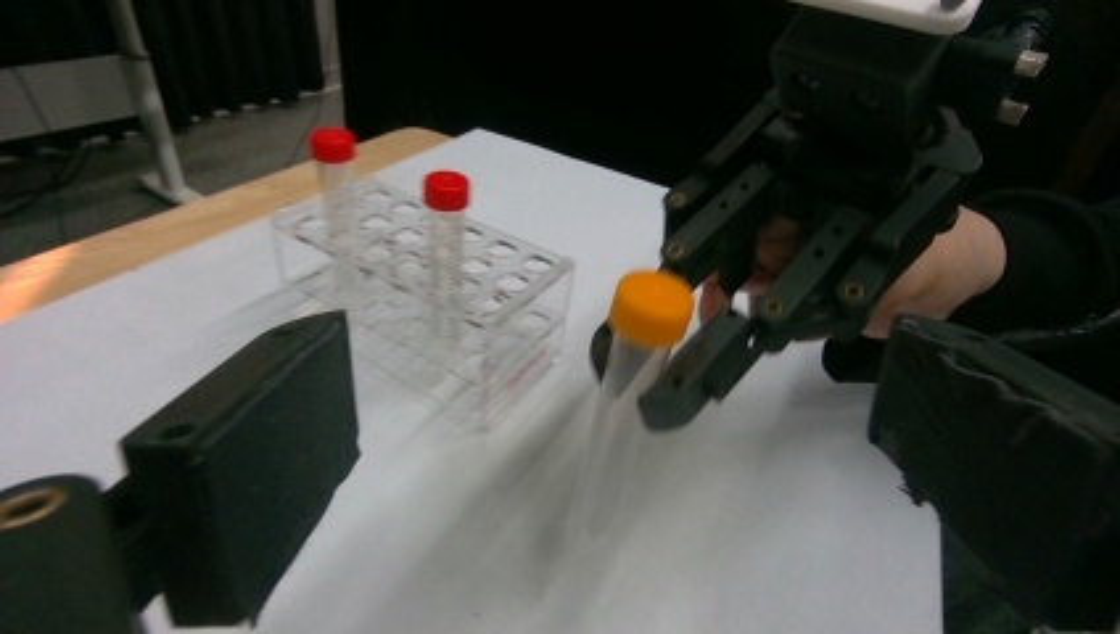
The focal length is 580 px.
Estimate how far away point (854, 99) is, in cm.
16.9
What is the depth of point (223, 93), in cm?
213.1
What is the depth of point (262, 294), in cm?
37.7
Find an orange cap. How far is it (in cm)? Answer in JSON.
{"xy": [651, 310], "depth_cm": 14.7}
